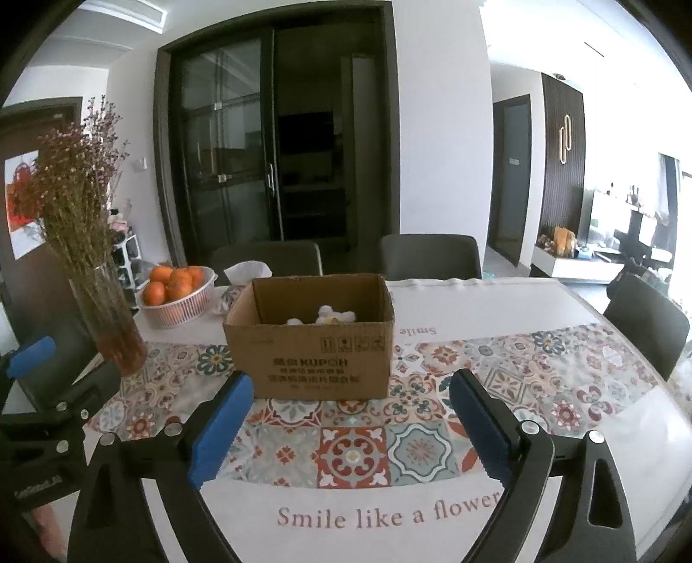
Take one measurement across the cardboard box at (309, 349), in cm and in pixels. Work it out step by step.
True size ~ 20.4 cm
Edge pixels: (306, 277), (312, 399)
Size in the image = sqrt((312 - 306)**2 + (399 - 277)**2) = 122 px
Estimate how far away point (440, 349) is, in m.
0.502
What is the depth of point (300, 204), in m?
1.663
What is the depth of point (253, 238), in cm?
166.7
